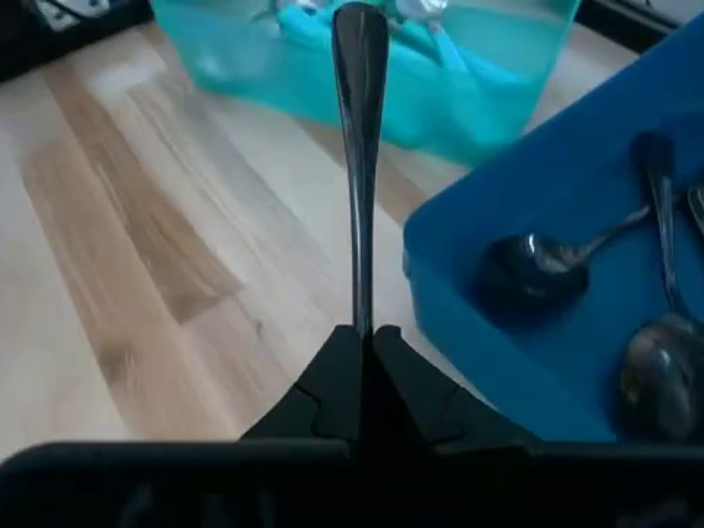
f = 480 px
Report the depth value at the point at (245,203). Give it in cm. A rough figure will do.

The point at (245,203) sits about 29cm away.

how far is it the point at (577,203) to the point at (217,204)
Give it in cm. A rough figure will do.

It's about 21cm.

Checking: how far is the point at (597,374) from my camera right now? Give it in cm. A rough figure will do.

Close to 23cm.

